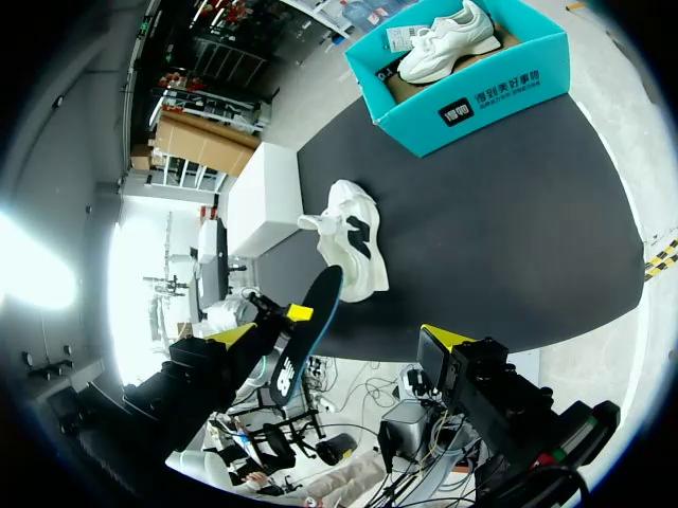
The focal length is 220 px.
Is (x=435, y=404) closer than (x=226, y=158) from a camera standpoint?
Yes

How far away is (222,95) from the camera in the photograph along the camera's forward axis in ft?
8.270

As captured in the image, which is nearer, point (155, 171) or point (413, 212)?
point (413, 212)

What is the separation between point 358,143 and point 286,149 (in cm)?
31.4

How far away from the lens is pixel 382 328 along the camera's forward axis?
47.1cm

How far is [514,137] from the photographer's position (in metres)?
0.275

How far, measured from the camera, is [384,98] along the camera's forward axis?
397 millimetres

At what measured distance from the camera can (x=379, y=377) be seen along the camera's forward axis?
1.317m

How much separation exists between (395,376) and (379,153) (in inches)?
51.04

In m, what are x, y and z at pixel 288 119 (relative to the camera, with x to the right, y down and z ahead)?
(-0.666, -1.686, 2.486)

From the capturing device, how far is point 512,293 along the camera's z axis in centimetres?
28.6

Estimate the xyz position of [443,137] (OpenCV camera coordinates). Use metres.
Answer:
(0.195, -0.214, 0.354)

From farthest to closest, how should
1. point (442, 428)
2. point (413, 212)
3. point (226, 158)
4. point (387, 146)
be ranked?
1. point (226, 158)
2. point (442, 428)
3. point (387, 146)
4. point (413, 212)

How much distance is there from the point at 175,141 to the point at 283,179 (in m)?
3.235

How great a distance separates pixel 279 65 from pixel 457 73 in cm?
467.5

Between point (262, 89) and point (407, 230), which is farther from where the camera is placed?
point (262, 89)

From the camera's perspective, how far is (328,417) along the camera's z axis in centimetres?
164.4

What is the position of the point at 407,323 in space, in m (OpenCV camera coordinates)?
(0.137, 0.151, 0.429)

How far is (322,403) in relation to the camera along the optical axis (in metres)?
1.663

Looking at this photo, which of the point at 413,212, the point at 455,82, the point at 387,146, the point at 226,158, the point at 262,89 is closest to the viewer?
the point at 455,82

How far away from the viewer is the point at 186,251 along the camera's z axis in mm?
3623

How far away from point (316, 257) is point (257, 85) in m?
5.038

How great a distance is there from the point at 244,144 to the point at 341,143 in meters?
3.162
